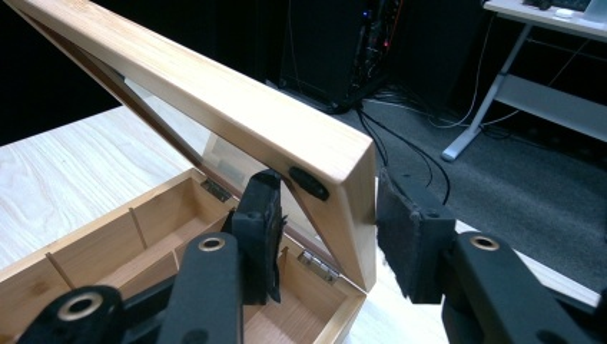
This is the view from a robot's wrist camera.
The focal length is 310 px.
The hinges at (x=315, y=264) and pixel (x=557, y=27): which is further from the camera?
pixel (x=557, y=27)
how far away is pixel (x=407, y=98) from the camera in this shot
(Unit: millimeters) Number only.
2148
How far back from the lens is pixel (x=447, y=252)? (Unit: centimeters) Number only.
7.2
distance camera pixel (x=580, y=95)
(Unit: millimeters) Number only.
1580
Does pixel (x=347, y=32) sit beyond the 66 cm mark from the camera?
yes
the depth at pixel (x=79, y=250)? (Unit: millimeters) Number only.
270
